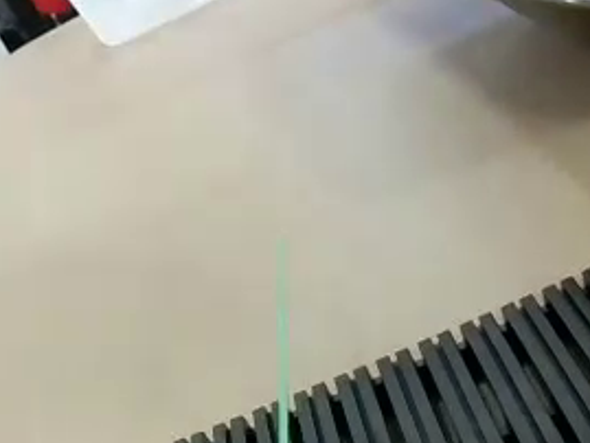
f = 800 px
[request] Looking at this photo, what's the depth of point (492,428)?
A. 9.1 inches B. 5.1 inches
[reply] A
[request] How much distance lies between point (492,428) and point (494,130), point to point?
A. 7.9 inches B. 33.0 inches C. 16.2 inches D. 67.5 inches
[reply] A
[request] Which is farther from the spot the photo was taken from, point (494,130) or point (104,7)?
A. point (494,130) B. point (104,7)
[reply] B
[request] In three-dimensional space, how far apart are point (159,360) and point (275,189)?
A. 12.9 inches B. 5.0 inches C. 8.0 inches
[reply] B
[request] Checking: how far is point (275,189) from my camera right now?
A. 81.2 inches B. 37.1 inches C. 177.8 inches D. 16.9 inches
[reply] D
